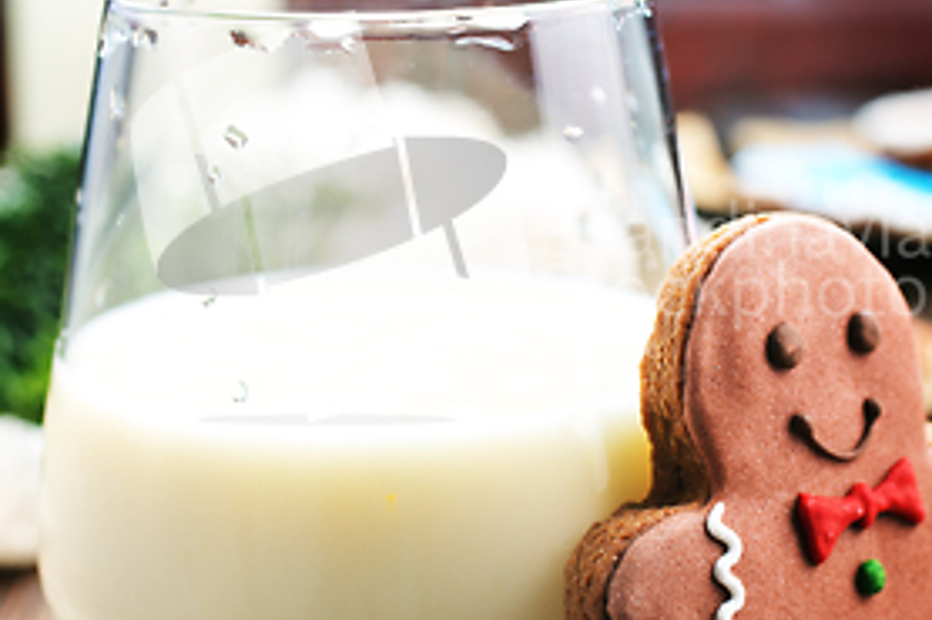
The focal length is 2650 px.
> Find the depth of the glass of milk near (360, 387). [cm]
32.1 cm
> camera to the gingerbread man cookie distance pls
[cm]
31.6 cm
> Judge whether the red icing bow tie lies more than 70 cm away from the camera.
no
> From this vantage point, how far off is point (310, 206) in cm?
32.7 cm
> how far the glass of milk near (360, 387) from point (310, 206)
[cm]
2.4 cm
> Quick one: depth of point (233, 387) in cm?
32.3 cm
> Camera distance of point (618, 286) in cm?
35.3 cm
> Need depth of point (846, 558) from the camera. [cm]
32.1 cm
